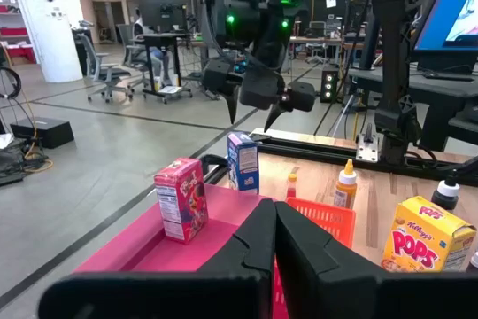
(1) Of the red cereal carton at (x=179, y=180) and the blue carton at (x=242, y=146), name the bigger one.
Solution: The red cereal carton
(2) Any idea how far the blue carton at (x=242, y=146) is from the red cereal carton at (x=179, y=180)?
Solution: 5.9 inches
